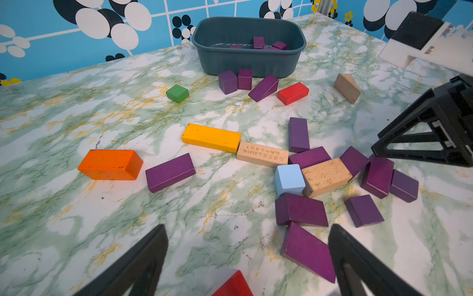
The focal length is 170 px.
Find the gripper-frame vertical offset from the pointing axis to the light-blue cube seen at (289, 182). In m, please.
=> down: 0.049 meters
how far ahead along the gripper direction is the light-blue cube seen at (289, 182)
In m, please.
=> 0.097 meters
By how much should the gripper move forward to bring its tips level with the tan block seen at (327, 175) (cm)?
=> 10.8 centimeters
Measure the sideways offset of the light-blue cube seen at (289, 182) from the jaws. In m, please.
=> right: 0.056 meters
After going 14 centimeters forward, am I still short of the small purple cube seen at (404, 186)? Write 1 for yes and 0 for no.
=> 0
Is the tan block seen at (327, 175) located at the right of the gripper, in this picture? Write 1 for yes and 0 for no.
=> 1
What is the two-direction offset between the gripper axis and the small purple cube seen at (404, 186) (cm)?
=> right: 21.4 centimeters; down: 6.6 centimeters
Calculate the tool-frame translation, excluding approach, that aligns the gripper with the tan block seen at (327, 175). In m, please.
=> right: 0.107 meters; down: 0.047 meters
